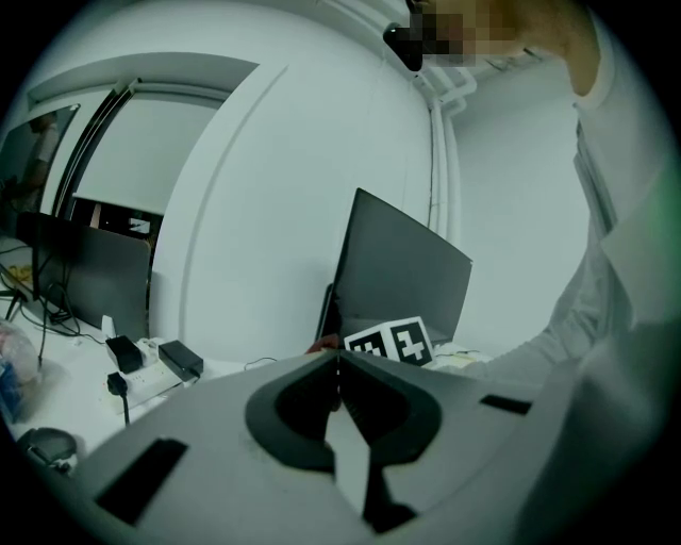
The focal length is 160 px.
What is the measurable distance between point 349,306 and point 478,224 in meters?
1.138

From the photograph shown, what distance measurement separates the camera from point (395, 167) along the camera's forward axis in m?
0.703

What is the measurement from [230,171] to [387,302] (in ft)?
1.893

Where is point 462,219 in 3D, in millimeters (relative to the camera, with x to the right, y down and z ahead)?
(883, -381, 959)

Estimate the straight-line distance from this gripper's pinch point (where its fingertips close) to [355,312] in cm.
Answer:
23.9

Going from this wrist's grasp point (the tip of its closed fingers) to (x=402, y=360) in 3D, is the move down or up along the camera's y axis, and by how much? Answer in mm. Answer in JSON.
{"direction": "down", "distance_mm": 34}

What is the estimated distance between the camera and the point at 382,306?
1.232 feet

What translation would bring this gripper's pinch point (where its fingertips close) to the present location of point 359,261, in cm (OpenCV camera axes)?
(3.3, -7.7, 22.2)

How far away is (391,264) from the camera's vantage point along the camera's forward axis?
36.9 cm

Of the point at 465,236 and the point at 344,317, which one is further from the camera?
the point at 465,236

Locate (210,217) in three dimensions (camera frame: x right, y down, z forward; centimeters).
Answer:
(-35.9, -15.3, 36.3)

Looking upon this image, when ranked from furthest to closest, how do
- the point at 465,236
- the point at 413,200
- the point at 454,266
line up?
the point at 465,236 → the point at 413,200 → the point at 454,266

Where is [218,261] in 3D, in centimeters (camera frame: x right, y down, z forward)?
(-33.6, -3.2, 38.5)

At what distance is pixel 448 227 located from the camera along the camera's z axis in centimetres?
91.7

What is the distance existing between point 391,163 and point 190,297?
966mm

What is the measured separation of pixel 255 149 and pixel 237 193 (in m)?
0.162

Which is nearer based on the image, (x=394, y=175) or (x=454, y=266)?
(x=454, y=266)

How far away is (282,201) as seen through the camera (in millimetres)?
462

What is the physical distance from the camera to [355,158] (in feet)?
1.916

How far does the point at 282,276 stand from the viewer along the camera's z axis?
0.479 m

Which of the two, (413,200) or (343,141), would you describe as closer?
(343,141)

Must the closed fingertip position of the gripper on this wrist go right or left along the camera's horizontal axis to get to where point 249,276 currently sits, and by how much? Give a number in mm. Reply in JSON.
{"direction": "left", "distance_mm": 269}

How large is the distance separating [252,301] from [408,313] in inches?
17.67

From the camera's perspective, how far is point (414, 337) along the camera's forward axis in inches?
6.44

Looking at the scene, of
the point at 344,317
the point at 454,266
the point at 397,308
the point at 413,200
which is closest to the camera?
the point at 344,317

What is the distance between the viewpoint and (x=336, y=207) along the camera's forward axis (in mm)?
556

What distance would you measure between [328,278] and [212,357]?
0.453 m
